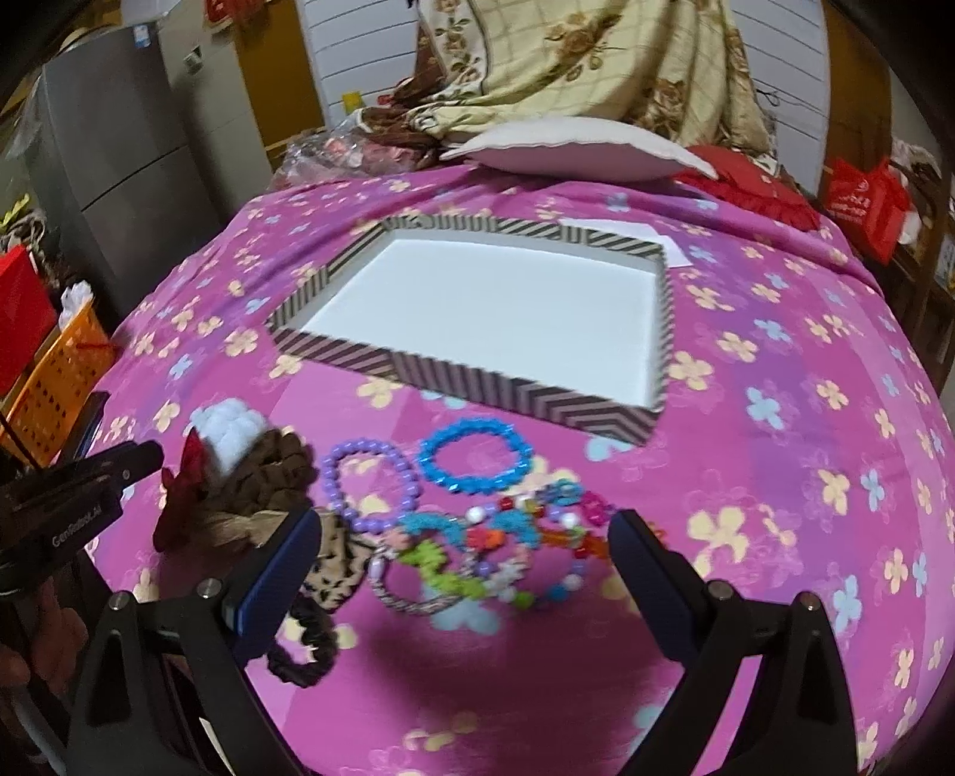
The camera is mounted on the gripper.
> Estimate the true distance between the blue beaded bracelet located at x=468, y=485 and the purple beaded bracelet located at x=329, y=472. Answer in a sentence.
That's roughly 9.2 cm.
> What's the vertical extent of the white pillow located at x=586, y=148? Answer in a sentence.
Its top is 11.4 cm up.
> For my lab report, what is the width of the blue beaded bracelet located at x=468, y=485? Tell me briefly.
Best guess: 7.0 cm.
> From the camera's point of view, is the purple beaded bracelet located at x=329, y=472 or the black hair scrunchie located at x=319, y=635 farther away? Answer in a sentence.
The more distant is the purple beaded bracelet.
